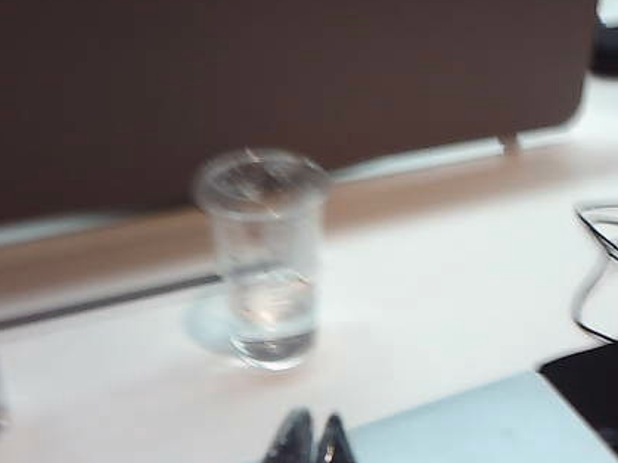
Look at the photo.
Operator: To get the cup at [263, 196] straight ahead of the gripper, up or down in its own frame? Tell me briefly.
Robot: Move down.
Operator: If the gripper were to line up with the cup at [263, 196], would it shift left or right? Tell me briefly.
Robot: Going by the photo, left.
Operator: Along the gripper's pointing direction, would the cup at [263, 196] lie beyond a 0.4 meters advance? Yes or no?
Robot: no
